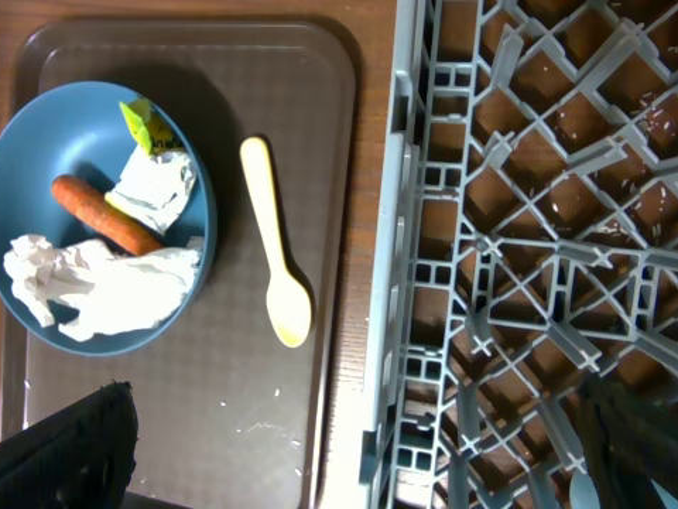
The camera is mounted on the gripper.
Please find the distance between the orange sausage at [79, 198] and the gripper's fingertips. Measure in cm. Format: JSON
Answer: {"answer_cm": 34.5}
